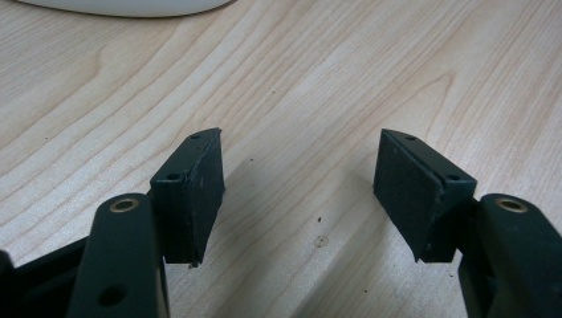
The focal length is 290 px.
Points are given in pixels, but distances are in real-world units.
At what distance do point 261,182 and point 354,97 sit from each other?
0.056 metres

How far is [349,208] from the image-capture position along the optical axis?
10.3 centimetres

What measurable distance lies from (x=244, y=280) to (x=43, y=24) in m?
0.158

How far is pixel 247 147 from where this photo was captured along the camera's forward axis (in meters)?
0.113

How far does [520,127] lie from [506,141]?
0.010 metres

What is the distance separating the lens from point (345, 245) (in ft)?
0.320

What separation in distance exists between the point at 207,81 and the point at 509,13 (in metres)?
0.161

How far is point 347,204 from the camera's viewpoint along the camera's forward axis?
0.104 meters

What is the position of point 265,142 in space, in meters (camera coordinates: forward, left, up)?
(0.114, 0.006, 0.006)

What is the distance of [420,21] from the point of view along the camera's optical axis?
0.147 meters

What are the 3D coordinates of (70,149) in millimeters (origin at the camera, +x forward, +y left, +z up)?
(112, 82, 4)

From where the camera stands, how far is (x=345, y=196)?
0.105 meters

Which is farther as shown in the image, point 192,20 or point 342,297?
point 192,20

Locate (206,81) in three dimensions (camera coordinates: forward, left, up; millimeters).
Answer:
(128, 33, 34)

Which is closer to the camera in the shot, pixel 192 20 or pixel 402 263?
pixel 402 263

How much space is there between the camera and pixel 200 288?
91 mm

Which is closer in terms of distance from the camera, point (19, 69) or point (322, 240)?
point (322, 240)

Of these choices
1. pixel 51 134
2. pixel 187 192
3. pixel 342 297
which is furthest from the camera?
pixel 51 134

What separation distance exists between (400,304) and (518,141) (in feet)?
0.276

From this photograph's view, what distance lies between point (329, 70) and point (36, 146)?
12.5 centimetres

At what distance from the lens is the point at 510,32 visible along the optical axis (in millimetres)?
144

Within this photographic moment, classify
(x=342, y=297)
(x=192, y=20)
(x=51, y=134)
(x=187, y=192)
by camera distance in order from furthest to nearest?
(x=192, y=20), (x=51, y=134), (x=342, y=297), (x=187, y=192)

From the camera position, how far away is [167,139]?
11.4cm
